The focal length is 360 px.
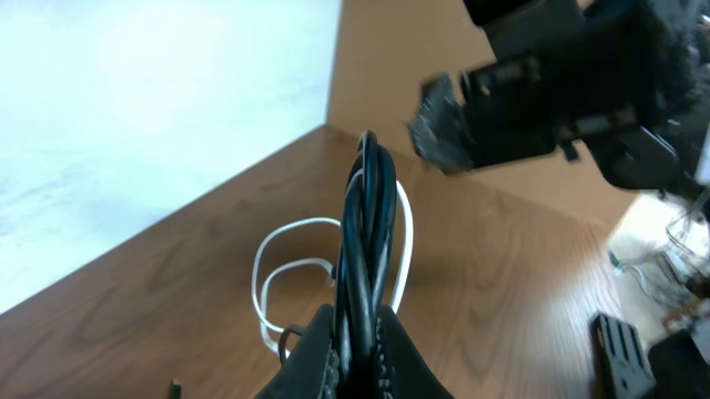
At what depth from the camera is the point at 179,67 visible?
0.532m

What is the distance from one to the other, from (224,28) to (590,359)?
30.87 inches

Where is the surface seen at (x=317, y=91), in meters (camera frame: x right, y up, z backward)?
(-0.107, 0.292, -0.970)

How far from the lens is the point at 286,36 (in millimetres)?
743

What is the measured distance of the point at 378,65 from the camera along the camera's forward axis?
3.049 feet

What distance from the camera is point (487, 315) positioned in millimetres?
587

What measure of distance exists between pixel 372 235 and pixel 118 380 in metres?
0.453

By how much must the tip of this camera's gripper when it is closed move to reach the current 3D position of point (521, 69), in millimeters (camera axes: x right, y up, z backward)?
(100, 113, -122)

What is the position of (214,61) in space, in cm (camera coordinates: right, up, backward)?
(-23.6, 22.9, -59.2)

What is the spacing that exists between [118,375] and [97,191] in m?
0.242

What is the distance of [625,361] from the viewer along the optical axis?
0.533 meters

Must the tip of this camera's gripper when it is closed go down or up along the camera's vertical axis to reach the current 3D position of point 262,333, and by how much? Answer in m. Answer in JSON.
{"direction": "down", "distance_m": 0.145}

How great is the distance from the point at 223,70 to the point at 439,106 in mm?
524

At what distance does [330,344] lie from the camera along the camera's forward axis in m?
0.075

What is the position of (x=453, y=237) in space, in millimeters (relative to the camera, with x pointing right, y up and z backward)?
(197, -78, -746)

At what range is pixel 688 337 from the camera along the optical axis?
39.7 centimetres

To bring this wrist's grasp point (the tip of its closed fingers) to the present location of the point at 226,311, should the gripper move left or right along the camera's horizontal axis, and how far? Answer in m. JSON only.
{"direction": "left", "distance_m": 0.181}

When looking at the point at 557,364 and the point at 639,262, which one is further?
the point at 639,262

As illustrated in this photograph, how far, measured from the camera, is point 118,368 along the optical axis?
1.343 feet

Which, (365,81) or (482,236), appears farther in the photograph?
(365,81)

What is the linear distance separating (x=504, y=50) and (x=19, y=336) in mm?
581

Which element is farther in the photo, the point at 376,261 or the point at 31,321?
the point at 31,321

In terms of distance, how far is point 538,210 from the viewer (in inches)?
36.20

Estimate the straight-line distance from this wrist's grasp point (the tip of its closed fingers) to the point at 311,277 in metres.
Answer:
0.499

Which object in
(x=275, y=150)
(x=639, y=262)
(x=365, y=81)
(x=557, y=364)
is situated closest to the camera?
(x=557, y=364)

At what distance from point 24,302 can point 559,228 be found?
3.269 ft

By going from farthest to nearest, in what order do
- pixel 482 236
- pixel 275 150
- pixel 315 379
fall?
pixel 275 150 → pixel 482 236 → pixel 315 379
